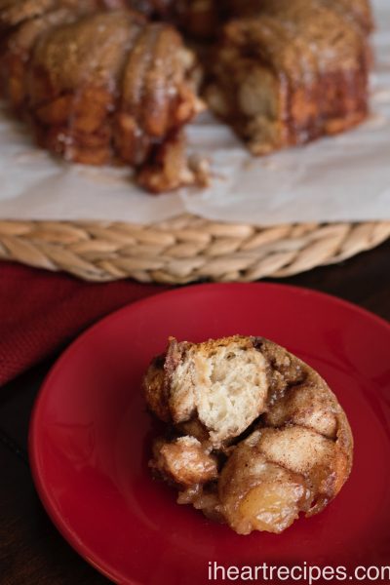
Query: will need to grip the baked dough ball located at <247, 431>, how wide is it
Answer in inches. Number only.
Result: 3.2
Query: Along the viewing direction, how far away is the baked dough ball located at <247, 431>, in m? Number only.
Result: 0.531
